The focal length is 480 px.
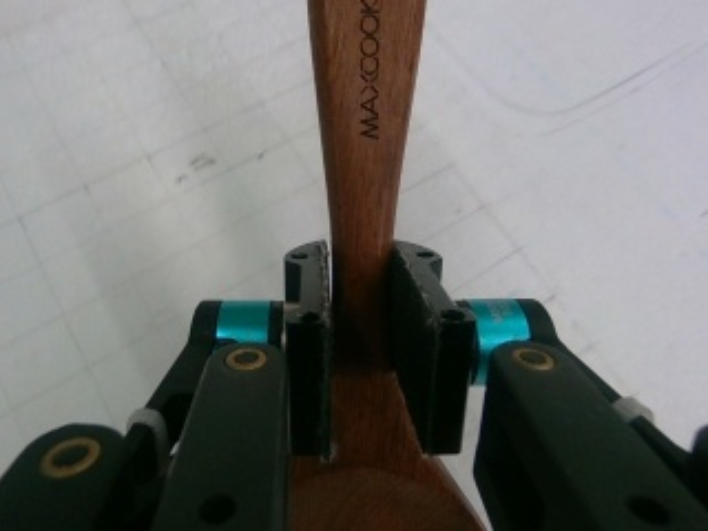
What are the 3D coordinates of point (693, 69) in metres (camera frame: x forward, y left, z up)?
(0.213, -0.141, 0.082)

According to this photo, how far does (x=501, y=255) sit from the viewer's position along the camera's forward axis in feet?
0.565

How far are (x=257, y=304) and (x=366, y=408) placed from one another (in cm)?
3.3

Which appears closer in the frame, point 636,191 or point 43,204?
point 43,204

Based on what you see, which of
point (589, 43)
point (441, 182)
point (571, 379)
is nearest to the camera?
point (571, 379)

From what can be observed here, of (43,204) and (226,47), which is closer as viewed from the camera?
(43,204)

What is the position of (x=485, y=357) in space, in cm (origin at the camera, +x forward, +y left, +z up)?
(8.0, -2.1, -1.5)

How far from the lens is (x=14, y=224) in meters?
0.152

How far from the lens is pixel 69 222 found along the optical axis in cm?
15.5

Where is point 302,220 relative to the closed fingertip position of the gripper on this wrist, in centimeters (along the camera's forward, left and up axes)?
(5.4, 1.7, 2.2)

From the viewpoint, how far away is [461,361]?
77mm

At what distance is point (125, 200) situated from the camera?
0.525 feet

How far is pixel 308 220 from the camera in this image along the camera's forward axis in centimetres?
16.7

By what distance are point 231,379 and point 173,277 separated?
101 millimetres

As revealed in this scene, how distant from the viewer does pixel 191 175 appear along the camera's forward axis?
16.6 cm

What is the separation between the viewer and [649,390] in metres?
0.163

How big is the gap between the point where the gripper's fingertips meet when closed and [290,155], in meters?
0.080

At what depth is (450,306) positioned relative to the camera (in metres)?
0.079

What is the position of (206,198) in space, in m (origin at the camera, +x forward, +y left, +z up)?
(0.164, 0.052, 0.024)

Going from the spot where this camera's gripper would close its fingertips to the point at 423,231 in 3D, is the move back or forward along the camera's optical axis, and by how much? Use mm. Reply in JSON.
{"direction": "forward", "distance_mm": 58}

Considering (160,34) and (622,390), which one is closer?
(622,390)

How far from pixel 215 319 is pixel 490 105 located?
0.504ft

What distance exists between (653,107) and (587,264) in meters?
0.079

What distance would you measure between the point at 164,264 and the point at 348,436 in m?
0.090

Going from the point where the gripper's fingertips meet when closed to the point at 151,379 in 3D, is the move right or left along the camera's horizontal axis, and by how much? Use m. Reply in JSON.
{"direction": "left", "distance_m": 0.060}

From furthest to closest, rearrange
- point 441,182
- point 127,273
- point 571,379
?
1. point 441,182
2. point 127,273
3. point 571,379

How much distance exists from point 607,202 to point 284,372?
0.163 metres
